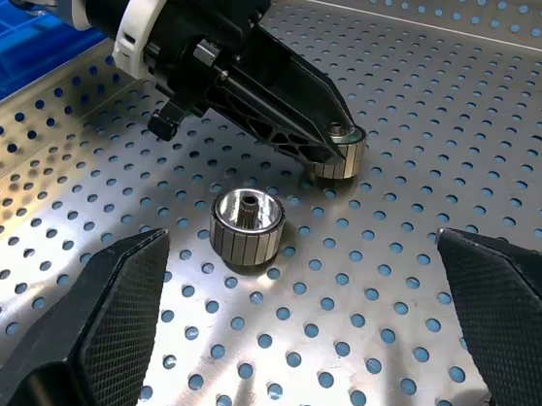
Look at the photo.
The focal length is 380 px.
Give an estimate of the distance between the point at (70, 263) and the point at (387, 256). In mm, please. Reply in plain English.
Straight-line distance, the point at (70, 263) to the point at (387, 256): 162 mm.
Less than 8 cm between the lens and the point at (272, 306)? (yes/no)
No.
